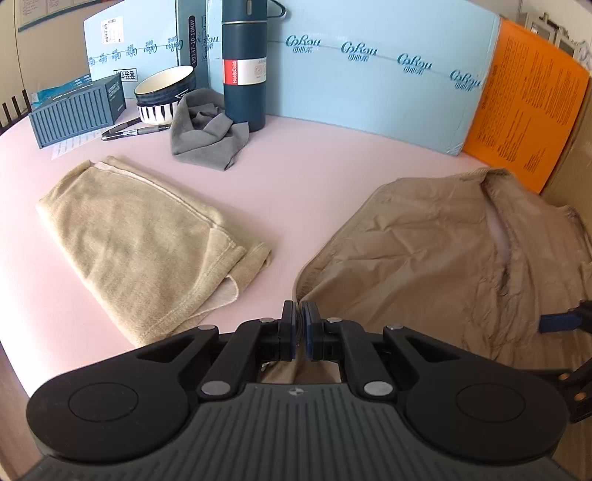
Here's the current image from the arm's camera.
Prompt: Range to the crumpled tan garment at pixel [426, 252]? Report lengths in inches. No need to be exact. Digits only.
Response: 9

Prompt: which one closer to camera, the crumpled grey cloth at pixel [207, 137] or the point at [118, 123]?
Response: crumpled grey cloth at pixel [207, 137]

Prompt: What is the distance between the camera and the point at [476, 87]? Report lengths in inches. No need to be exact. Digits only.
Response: 13

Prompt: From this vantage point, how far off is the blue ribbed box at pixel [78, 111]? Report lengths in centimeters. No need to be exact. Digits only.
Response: 38

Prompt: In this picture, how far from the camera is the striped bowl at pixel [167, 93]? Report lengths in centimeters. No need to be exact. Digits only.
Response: 36

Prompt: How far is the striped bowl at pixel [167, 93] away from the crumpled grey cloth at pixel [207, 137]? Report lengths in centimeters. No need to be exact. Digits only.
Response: 12

